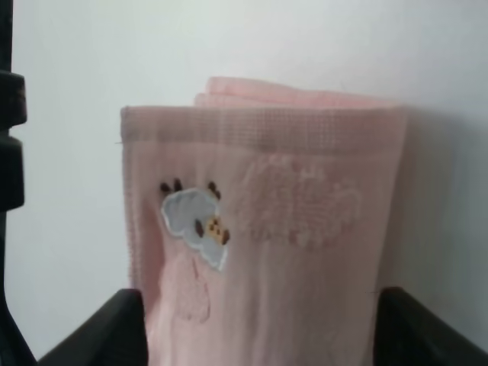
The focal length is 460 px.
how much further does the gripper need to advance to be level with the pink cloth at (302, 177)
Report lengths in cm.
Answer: ~3.5 centimeters
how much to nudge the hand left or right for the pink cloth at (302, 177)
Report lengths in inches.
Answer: Right 0.6 inches
